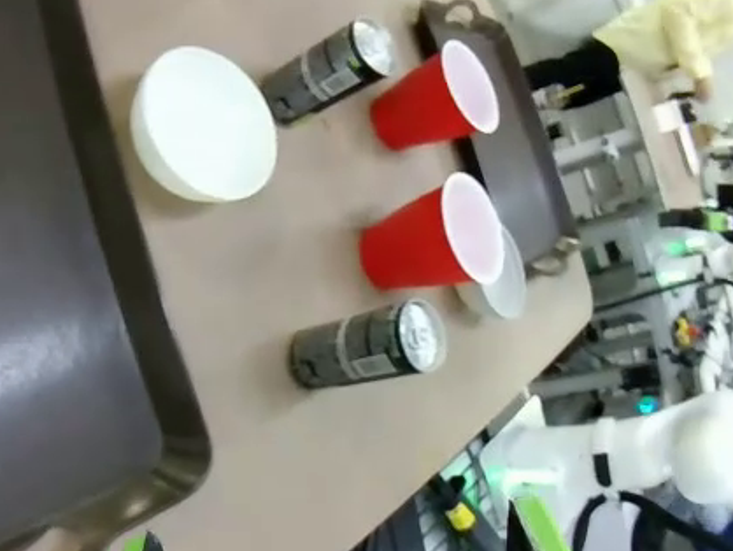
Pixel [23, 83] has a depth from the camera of 14.0 inches.
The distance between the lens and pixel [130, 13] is 17.3 inches.
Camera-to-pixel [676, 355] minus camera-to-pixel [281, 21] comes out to 64.6 inches.
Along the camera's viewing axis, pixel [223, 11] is 20.5 inches out.
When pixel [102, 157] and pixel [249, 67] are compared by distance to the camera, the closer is pixel [102, 157].
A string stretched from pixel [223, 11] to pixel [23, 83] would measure 8.6 inches.
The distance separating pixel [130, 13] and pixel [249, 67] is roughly 4.8 inches.
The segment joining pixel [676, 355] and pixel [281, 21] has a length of 84.3 inches.
